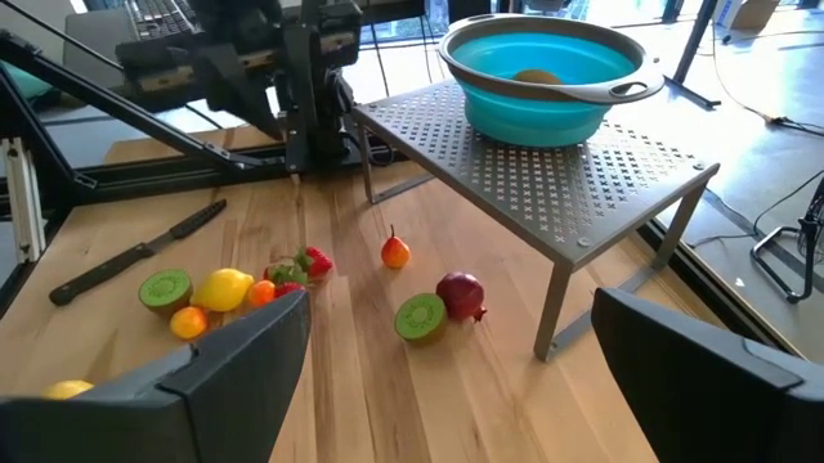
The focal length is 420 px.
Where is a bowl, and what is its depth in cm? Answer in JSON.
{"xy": [533, 115], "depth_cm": 35.6}
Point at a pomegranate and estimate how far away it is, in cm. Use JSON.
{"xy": [458, 290], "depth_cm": 40.2}
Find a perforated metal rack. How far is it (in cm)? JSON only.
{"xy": [573, 194], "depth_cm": 35.5}
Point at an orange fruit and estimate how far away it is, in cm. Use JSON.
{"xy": [189, 322], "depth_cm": 39.7}
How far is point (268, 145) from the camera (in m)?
0.654
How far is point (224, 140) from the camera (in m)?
0.698
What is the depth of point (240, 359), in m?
0.070
